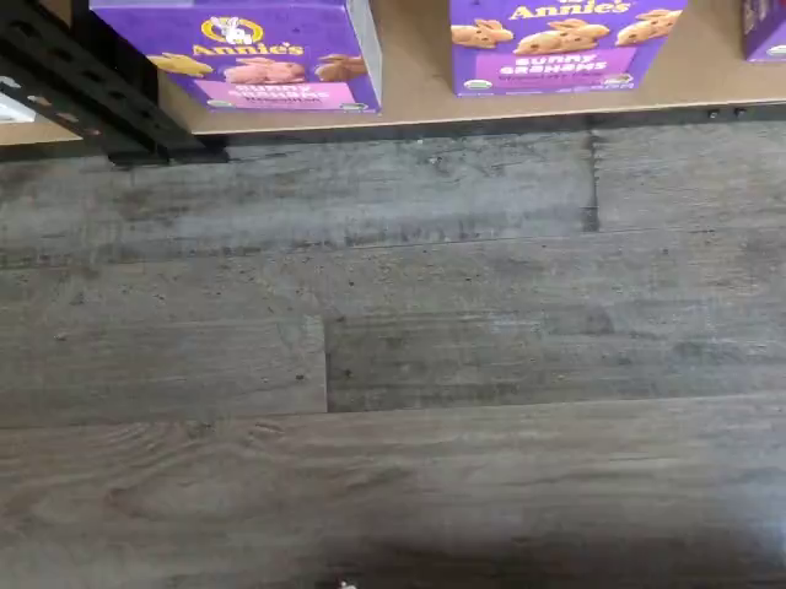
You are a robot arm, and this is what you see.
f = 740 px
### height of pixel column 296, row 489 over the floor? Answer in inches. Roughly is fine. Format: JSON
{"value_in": 0}

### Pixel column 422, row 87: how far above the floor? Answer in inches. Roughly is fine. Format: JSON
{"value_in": 3}

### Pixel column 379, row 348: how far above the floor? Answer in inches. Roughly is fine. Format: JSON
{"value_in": 0}

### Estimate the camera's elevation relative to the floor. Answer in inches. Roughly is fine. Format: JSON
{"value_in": 25}

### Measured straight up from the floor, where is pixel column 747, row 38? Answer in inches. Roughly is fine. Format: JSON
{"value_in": 3}

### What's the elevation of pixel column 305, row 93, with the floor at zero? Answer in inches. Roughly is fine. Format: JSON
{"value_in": 5}

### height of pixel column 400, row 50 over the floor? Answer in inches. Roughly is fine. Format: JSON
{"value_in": 3}

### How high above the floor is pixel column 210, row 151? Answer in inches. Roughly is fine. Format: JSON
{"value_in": 1}

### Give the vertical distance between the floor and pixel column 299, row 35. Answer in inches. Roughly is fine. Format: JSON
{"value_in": 9}

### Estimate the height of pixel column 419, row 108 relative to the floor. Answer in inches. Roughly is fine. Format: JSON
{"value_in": 3}

